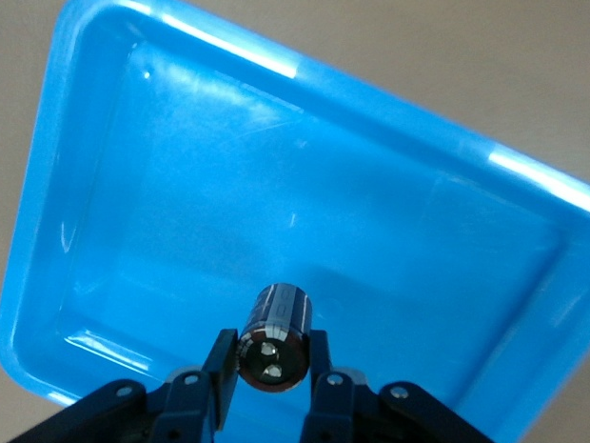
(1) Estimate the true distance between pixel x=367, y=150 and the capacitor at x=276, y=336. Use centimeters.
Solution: ~12.5 centimetres
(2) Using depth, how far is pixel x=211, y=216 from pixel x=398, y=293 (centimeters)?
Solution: ~13.0 centimetres
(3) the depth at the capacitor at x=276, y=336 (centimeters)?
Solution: ~14.2 centimetres
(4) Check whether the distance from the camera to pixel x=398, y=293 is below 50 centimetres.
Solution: yes
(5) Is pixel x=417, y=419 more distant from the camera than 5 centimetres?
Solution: yes
